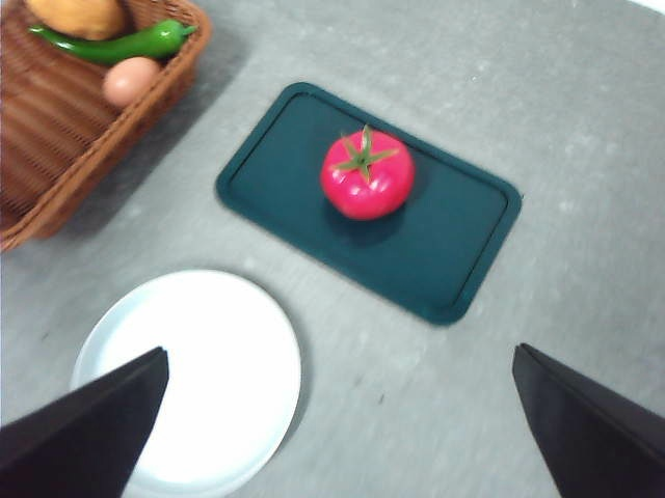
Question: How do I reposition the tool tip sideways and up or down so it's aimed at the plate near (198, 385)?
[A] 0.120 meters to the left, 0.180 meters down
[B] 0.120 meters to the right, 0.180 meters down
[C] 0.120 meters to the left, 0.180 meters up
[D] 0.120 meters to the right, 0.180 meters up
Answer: [A] 0.120 meters to the left, 0.180 meters down

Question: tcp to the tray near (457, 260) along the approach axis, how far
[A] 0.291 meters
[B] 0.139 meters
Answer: [A] 0.291 meters

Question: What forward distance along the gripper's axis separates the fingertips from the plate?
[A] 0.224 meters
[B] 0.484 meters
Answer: [A] 0.224 meters

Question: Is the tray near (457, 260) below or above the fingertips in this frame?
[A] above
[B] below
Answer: [A] above

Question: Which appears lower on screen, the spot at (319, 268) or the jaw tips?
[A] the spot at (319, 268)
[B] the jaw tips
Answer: [B] the jaw tips

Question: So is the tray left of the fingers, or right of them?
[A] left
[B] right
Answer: [B] right

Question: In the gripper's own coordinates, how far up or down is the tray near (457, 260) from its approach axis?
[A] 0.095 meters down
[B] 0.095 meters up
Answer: [A] 0.095 meters down

